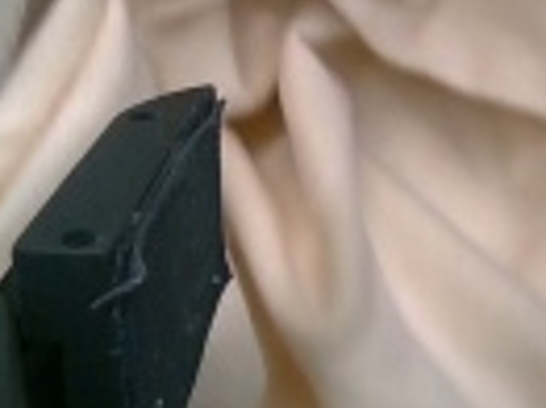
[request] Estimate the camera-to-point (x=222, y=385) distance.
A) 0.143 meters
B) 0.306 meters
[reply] A
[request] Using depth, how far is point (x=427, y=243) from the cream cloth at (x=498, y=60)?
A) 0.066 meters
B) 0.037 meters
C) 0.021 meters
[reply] B
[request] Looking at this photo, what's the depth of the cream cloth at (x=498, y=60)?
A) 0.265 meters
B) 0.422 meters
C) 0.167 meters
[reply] C
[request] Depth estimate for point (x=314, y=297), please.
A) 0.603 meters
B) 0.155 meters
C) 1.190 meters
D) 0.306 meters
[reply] B
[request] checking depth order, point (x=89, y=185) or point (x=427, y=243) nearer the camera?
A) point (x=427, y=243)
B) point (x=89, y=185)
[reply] B
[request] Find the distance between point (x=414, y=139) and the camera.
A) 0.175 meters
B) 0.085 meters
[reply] A
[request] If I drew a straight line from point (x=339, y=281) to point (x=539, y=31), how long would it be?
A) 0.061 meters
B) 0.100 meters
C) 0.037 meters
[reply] A
